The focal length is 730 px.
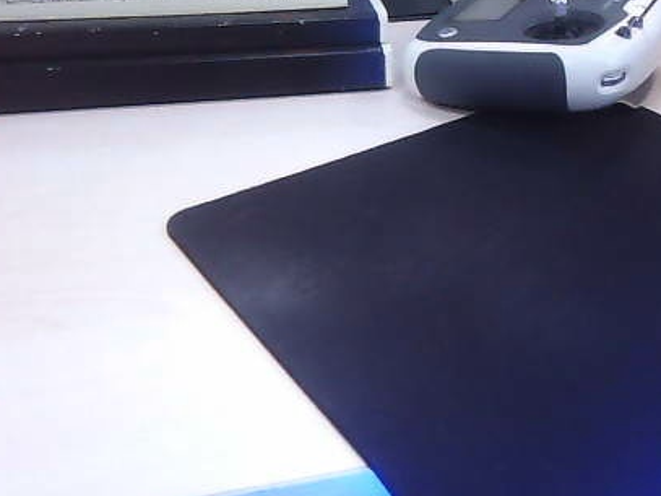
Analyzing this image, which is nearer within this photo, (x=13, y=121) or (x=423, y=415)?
(x=423, y=415)

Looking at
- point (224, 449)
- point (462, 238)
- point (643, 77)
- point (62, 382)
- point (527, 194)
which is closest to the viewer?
point (224, 449)

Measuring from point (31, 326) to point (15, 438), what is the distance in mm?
61

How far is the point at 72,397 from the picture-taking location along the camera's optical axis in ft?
0.94

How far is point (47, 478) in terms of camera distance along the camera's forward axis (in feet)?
0.84

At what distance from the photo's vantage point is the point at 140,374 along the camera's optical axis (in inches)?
11.60

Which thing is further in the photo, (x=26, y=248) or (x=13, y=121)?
(x=13, y=121)

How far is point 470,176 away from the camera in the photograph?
409 mm

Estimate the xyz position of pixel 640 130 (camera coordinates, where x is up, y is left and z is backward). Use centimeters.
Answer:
(7.3, -19.3, -44.9)

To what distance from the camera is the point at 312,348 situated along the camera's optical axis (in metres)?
0.30

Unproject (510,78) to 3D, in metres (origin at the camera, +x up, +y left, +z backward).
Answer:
(0.103, -0.110, -0.444)

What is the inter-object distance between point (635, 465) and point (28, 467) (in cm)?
20.9

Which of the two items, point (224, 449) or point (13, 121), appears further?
point (13, 121)

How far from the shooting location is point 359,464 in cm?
25.6

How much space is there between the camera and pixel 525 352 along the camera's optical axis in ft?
0.97

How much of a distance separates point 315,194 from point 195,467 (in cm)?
17.8

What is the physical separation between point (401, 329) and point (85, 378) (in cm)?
12.7

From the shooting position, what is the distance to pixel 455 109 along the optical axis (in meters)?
0.48

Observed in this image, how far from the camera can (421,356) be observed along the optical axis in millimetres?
296

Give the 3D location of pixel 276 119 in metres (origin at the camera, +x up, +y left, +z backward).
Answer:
(0.082, 0.034, -0.476)

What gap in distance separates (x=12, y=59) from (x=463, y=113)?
11.30 inches

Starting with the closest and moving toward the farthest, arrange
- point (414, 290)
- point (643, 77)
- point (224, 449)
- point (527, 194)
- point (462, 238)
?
point (224, 449)
point (414, 290)
point (462, 238)
point (527, 194)
point (643, 77)

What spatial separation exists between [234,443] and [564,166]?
0.25 metres
